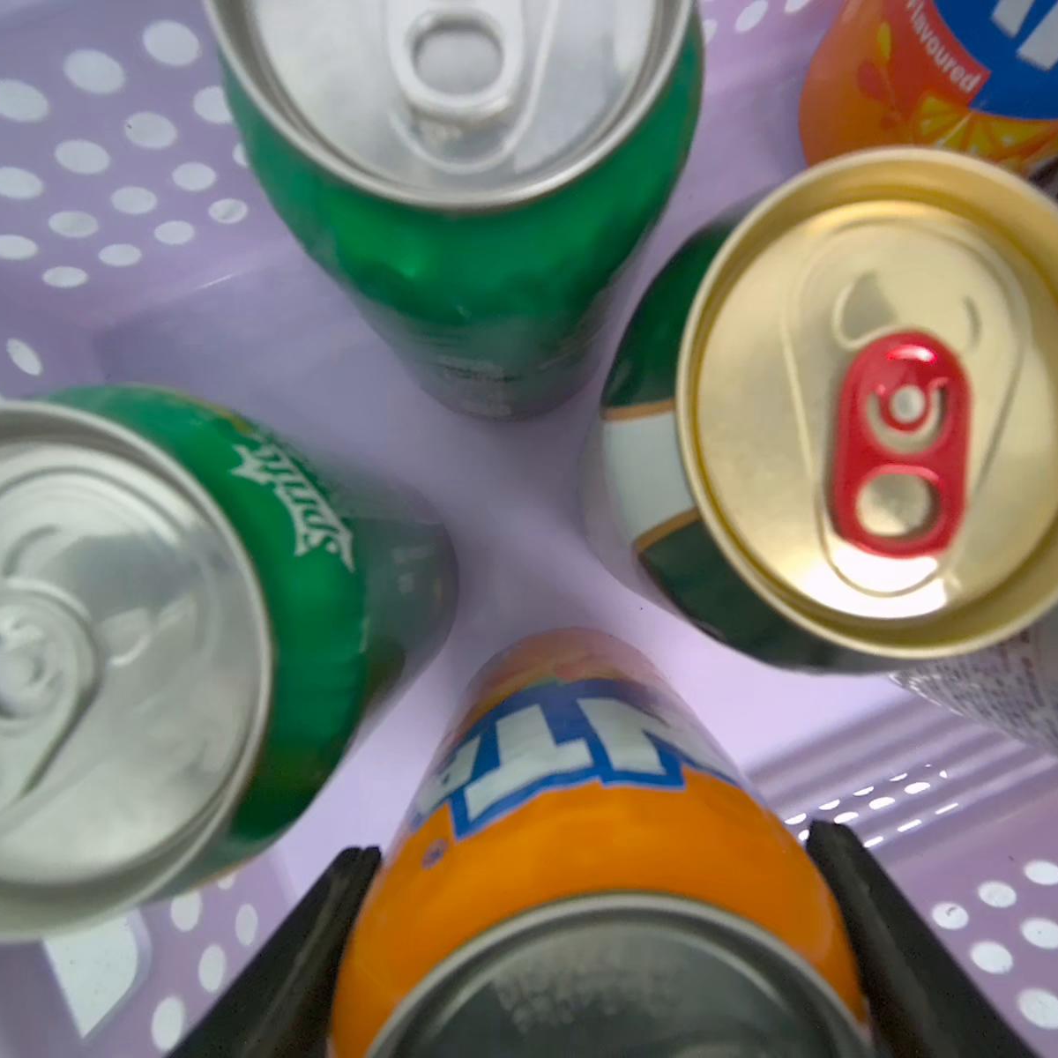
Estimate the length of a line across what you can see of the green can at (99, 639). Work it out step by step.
Physical size ≈ 5.1 cm
Opposite edges: (22, 403), (181, 888)
Size in the image = √((181 - 22)² + (888 - 403)²) = 510 px
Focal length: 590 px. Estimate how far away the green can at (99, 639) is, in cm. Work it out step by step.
Depth = focal length · physical size / size in the image = 590 · 5.1 / 510 = 5.9 cm
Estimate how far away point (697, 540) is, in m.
0.071
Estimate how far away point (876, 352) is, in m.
0.068
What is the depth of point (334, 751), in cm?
7.8
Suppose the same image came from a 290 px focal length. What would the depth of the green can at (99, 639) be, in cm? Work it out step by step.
Depth = focal length · physical size / size in the image = 290 · 5.1 / 510 = 2.9 cm
